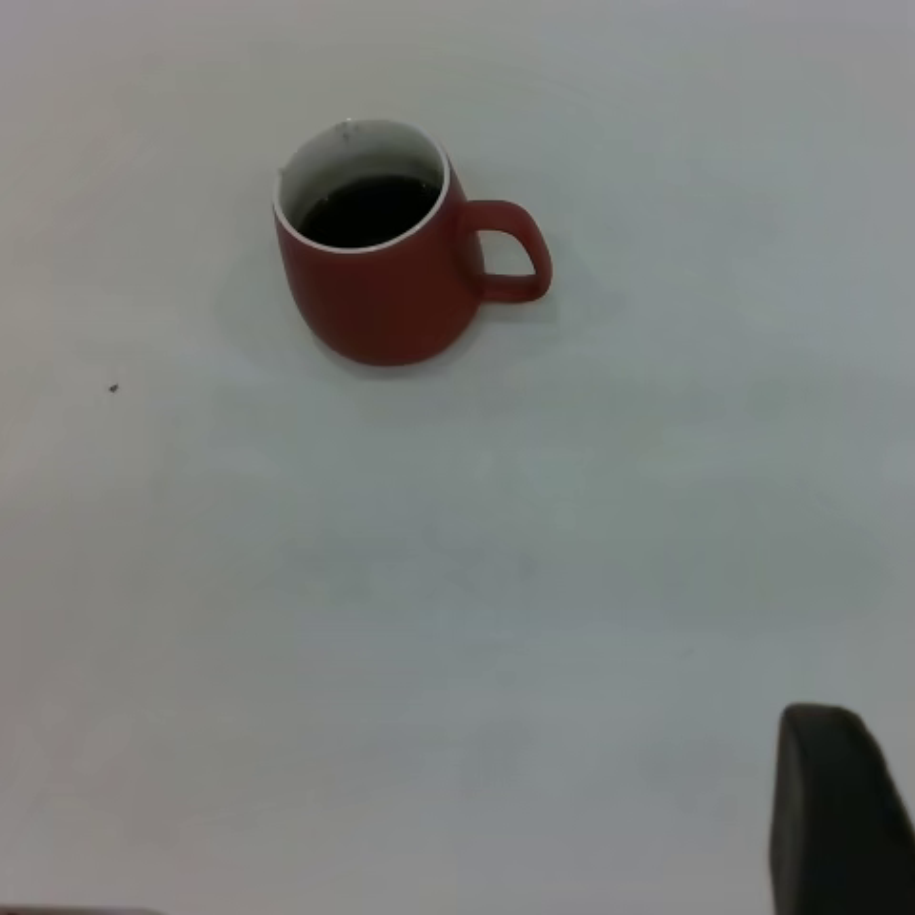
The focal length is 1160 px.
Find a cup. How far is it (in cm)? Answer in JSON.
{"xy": [382, 267], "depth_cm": 50.9}
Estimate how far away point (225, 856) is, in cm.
45.8
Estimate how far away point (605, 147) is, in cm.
63.6
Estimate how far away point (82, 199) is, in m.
0.630
